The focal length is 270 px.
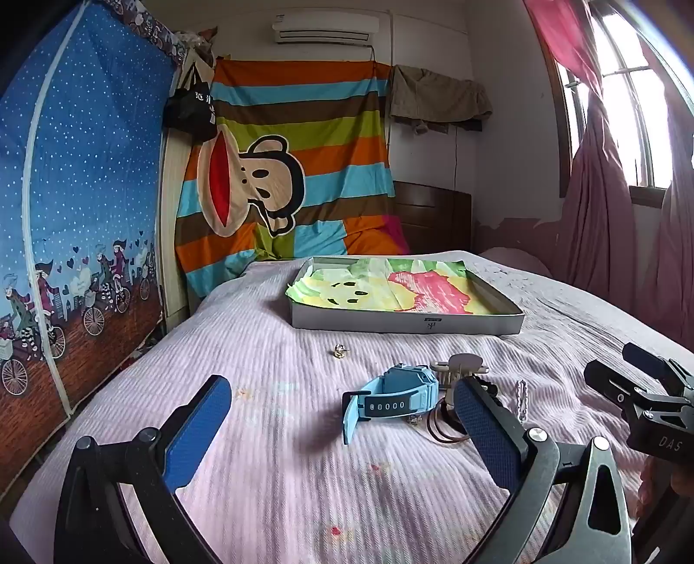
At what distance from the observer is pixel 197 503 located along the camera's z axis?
10.0 cm

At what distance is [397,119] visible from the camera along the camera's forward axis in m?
1.574

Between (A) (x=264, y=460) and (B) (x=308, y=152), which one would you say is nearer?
(A) (x=264, y=460)

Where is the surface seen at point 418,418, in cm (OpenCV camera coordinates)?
(6.4, 9.7, 20.2)

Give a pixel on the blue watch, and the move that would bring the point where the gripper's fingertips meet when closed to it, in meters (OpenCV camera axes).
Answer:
(391, 399), offset (0.037, 0.039, 0.061)

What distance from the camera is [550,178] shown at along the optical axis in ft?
3.199

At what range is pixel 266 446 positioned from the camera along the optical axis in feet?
0.497

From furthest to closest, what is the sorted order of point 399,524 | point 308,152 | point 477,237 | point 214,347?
1. point 477,237
2. point 308,152
3. point 214,347
4. point 399,524

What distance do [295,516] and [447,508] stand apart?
0.088 metres

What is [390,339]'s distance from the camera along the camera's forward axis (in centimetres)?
32.4

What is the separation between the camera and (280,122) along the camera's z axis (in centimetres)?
141.8

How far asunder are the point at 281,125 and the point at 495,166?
147.8cm

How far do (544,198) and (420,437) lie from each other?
1505 millimetres

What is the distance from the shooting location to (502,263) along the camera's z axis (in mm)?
1151

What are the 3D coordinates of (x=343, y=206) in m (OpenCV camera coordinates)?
(0.006, -0.561, 1.498)

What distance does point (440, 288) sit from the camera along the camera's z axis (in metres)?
0.506

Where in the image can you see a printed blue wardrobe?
(87,195)

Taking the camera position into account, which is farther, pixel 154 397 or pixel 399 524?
pixel 154 397

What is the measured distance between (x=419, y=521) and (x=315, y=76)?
2.130 m
